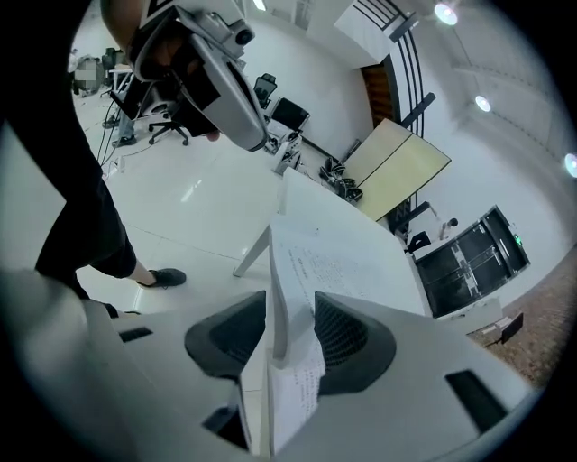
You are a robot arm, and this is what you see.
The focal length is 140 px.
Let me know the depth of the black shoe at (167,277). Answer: 0.516 m
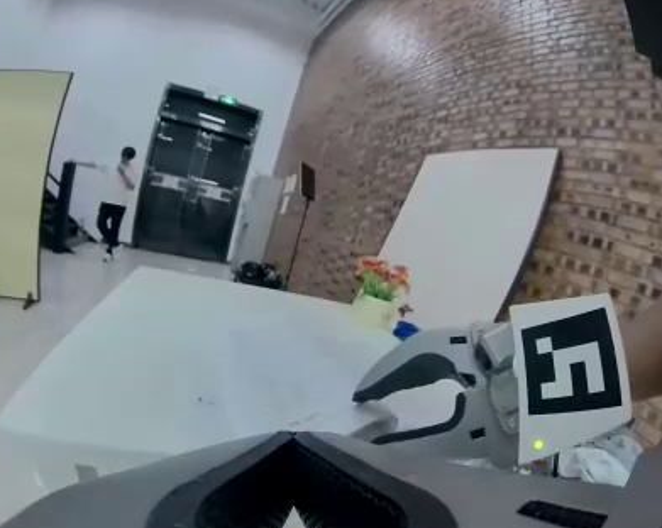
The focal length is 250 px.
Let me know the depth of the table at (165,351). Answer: 0.268 m
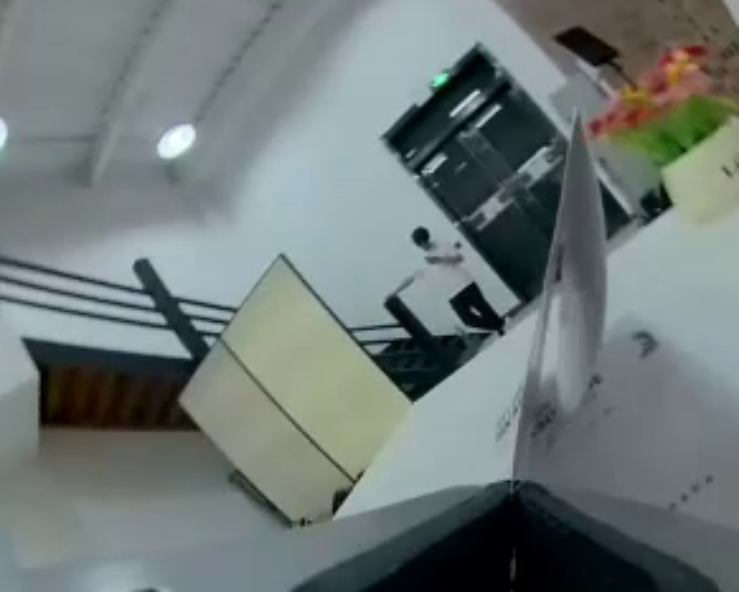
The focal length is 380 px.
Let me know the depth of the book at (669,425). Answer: 0.143 m
